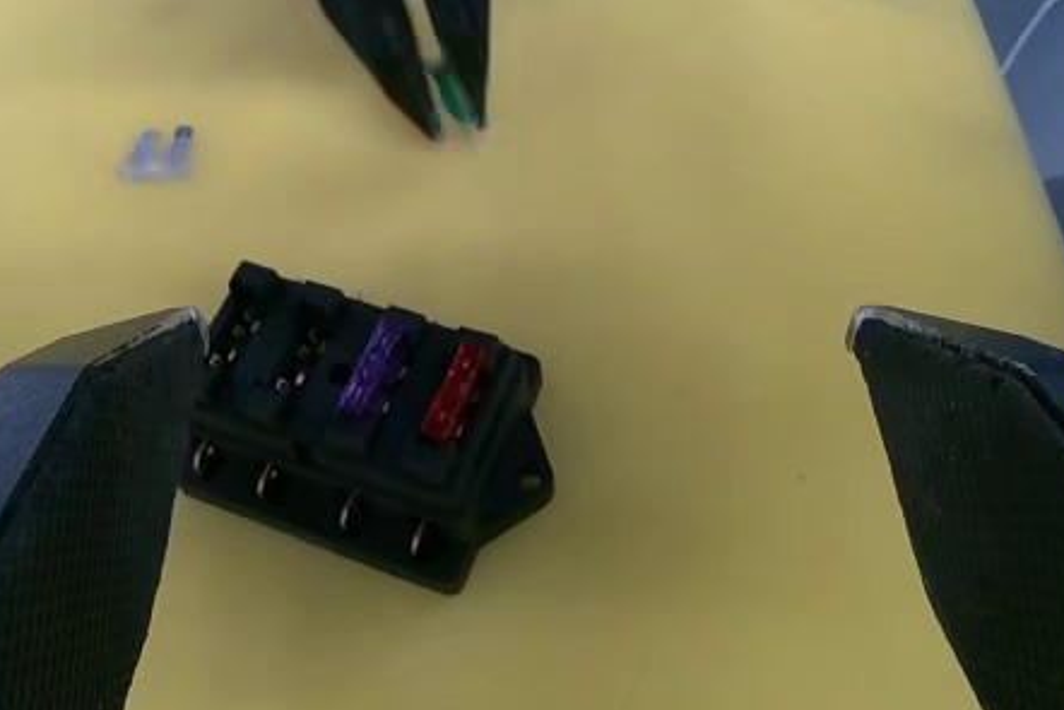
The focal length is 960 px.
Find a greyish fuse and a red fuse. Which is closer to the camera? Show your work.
Greyish fuse: pixel (160, 155), depth ≈ 25.6 cm
Red fuse: pixel (453, 388), depth ≈ 17.4 cm
Comparison: 17.4 < 25.6
Answer: red fuse
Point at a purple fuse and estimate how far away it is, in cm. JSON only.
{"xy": [374, 374], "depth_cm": 17.9}
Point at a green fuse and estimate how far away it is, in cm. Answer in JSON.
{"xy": [448, 97], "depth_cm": 24.4}
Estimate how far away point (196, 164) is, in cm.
25.4
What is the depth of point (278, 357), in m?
0.188
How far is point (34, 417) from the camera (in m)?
0.069
